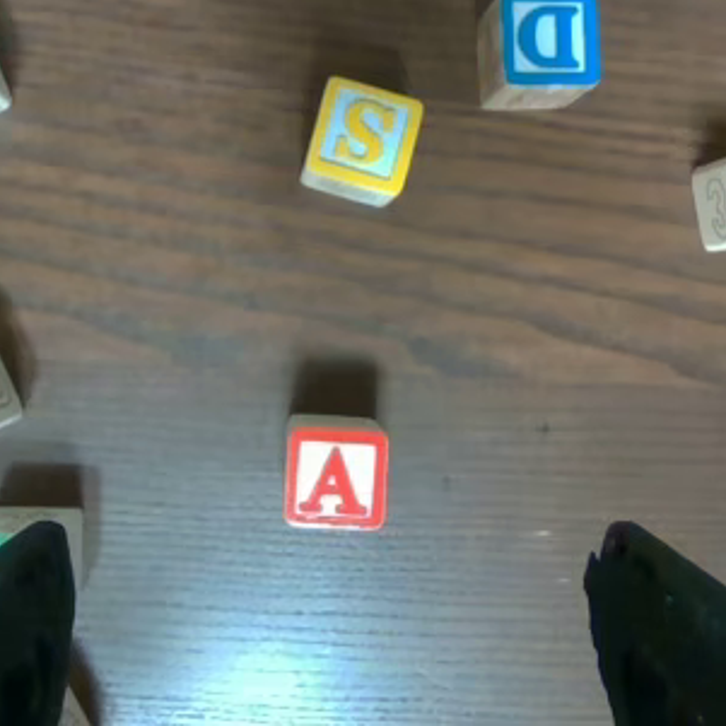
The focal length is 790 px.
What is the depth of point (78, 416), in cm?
25.6
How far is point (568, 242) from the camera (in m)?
0.268
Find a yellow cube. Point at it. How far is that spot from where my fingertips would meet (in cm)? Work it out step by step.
Where the fingertips would meet: pixel (318, 570), depth: about 9.5 cm
Yellow cube: pixel (372, 119), depth: about 23.4 cm
Ahead = object depth - fingertip depth = 23.4 - 9.5 = 13.9 cm
Right of the fingertips: about 1.5 cm
Down from the fingertips: about -8.5 cm
Distance = sqrt(ahead^2 + right^2 + down^2) = sqrt(13.9^2 + 1.5^2 + (-8.5)^2) = 16.4 cm
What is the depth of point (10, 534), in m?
0.226
